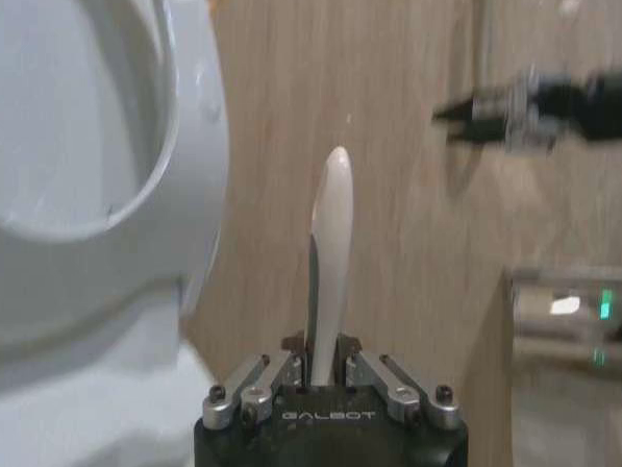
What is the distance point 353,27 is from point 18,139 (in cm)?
57.6

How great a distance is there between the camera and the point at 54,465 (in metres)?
0.275

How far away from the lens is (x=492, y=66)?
594mm

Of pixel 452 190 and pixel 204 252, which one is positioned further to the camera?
pixel 452 190

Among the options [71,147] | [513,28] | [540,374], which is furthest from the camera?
[513,28]

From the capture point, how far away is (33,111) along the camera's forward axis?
324mm

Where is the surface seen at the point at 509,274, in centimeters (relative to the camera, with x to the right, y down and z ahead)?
(33.6, 5.2, 56.8)

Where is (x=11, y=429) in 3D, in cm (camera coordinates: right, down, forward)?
(-24.3, 12.0, 26.9)

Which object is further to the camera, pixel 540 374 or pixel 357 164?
pixel 357 164

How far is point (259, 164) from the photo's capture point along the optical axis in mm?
757

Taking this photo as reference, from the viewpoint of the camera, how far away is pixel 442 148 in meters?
0.622

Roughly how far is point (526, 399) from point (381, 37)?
1.759 feet

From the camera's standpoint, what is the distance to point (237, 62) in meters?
0.781

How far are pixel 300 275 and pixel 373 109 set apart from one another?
0.295 metres

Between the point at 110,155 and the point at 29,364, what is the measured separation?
183mm

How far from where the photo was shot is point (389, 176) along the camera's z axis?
2.141ft

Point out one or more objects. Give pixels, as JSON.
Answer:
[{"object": "toilet brush", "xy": [333, 236]}]

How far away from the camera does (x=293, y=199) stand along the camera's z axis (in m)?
0.725
